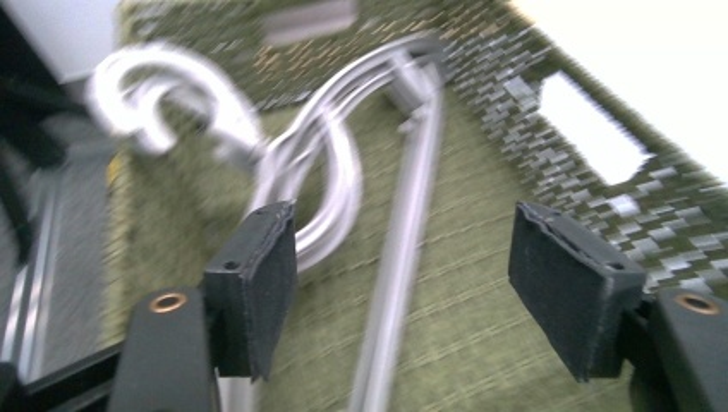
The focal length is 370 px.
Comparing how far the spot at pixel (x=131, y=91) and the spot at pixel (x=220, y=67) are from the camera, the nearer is the spot at pixel (x=131, y=91).
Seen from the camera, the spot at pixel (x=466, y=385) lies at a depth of 9 inches.
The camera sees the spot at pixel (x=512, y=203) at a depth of 12 inches.
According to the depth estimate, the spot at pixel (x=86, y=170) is 44 inches from the camera.
